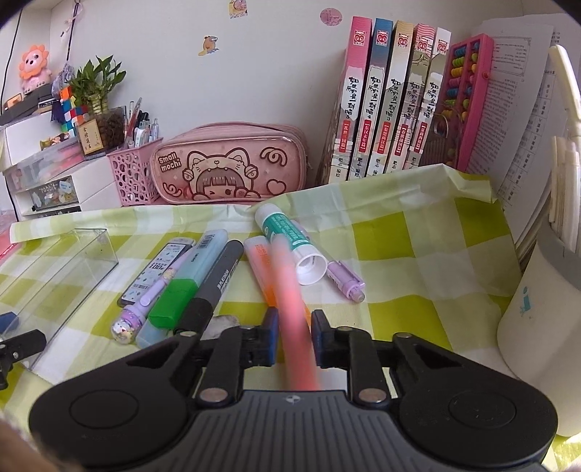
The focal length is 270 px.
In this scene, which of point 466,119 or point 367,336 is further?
point 466,119

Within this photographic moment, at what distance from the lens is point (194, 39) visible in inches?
12.13

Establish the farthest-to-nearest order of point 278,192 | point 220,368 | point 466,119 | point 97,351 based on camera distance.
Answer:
point 278,192 > point 466,119 > point 97,351 > point 220,368

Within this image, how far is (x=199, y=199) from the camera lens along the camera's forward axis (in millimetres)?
362

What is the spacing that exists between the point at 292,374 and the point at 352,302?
0.312ft

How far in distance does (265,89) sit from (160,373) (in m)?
0.405

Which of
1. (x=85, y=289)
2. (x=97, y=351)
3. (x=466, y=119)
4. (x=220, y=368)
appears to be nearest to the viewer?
(x=220, y=368)

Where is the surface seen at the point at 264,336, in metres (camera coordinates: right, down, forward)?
(-0.010, 0.032, 0.099)

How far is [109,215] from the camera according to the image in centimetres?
30.9

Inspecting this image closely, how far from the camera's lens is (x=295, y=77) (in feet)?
1.122

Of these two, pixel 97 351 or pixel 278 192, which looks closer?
pixel 97 351

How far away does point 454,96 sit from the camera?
27.7 cm

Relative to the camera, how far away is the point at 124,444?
0.035 meters

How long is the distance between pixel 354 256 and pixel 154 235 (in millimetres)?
235

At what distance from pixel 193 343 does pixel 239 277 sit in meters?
0.150

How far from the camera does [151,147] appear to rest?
1.233ft

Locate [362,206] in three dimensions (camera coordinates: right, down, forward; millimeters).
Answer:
(70, -46, 260)

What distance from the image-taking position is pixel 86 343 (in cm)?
16.2

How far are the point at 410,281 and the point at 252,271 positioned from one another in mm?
136

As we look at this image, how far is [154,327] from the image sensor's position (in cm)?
16.4

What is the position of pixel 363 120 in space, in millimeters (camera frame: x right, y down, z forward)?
(65, -121, 222)

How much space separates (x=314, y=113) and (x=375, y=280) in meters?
0.283

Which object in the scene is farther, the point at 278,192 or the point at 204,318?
the point at 278,192
